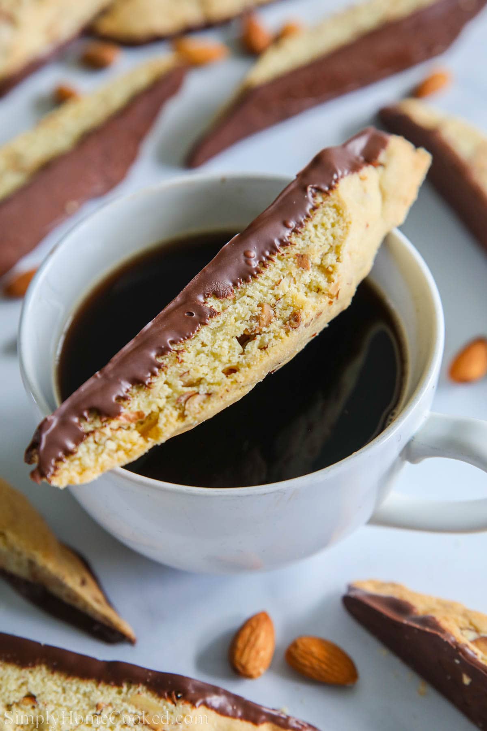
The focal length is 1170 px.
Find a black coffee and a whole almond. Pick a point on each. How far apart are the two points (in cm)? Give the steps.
Black coffee: at (276, 407), depth ≈ 29.8 cm
Whole almond: at (321, 661), depth ≈ 30.3 cm
Gap across the image ≈ 6.7 cm
Depth gap = 30.3 - 29.8 = 0.5 cm
Distance = sqrt(gap across the image^2 + depth gap^2) = sqrt(6.7^2 + 0.5^2) = 6.7 cm
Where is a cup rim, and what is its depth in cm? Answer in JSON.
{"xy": [260, 487], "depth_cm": 25.7}
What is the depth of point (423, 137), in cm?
40.0
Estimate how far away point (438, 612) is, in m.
0.301
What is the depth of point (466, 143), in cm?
39.2
